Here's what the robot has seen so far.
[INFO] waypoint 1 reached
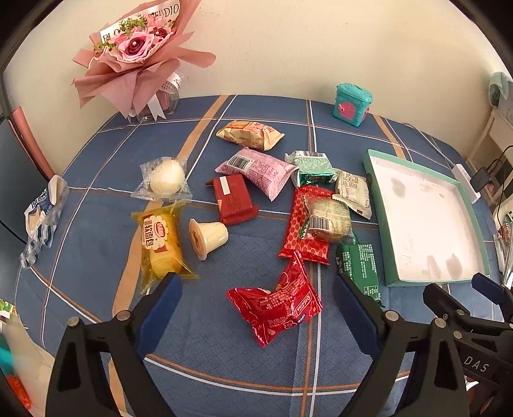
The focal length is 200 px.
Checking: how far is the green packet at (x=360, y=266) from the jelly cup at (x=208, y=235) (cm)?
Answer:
16.8 cm
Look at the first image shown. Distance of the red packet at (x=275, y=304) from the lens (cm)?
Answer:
15.0 cm
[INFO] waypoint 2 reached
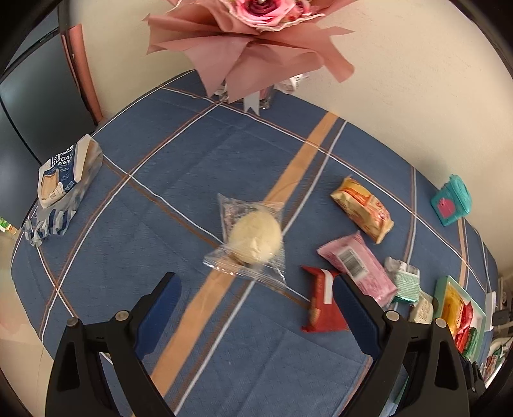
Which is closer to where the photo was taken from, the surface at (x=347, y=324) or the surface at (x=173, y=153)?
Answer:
The surface at (x=347, y=324)
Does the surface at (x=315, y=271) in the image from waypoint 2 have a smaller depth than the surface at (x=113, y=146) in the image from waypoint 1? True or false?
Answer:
True
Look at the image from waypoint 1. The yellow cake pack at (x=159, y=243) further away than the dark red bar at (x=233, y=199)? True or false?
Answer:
False
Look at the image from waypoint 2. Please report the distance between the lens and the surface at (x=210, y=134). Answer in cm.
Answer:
29.9 cm
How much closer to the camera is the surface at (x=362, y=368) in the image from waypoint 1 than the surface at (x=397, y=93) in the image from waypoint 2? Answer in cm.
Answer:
10.5 cm
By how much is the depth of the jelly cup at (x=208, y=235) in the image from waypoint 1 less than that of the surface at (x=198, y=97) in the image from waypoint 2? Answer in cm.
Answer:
14.3 cm
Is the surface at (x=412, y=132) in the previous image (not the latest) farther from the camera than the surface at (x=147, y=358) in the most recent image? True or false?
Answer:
True
